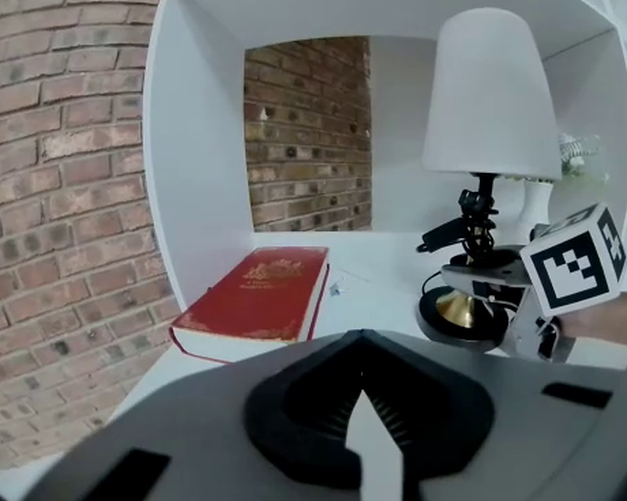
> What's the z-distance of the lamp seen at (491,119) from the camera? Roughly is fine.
It's 0.11 meters away.
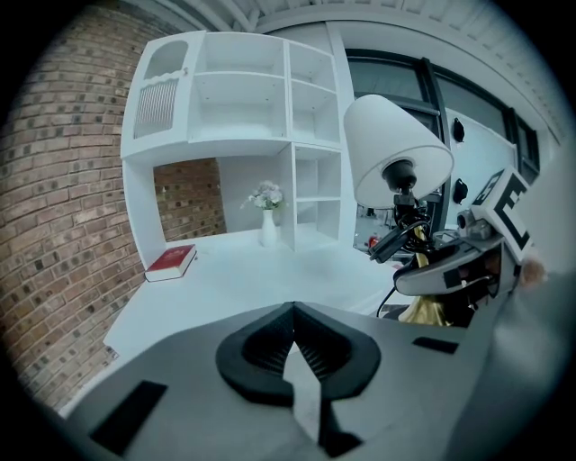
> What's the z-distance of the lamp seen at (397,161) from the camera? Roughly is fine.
It's 0.15 meters away.
